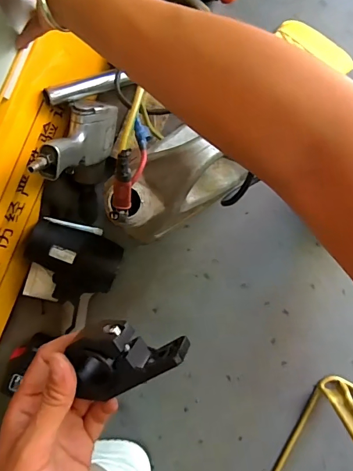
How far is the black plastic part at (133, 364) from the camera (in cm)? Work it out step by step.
Edge pixels: (75, 390), (190, 342)
Actual size ~ 7.4 cm
Apparent size = sqrt((190 - 75)**2 + (390 - 342)**2) = 125 px
Focal length ~ 390 px
Distance = focal length * actual size / apparent size = 390 * 7.4 / 125 = 23.1 cm
